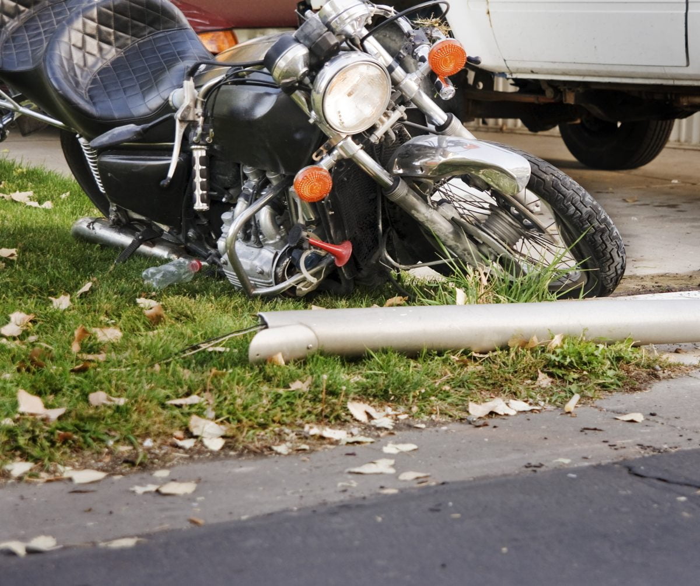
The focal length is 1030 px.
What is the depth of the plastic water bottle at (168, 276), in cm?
448.8
